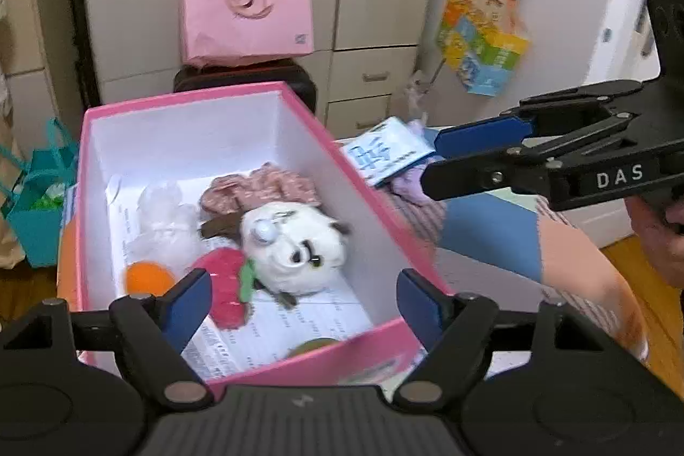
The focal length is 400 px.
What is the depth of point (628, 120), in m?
0.136
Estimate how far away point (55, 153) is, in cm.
84.3
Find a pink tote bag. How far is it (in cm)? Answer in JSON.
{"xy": [246, 11], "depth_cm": 90.5}
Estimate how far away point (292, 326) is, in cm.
31.1
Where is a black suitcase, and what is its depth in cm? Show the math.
Location: (288, 71)
Edge pixels: (182, 67), (316, 88)
Size in the image = sqrt((316 - 182)^2 + (88 - 67)^2) = 136 px
Actual size ≈ 35.6 cm
Distance from the camera = focal length * actual size / size in the image = 400 * 35.6 / 136 = 104.7 cm
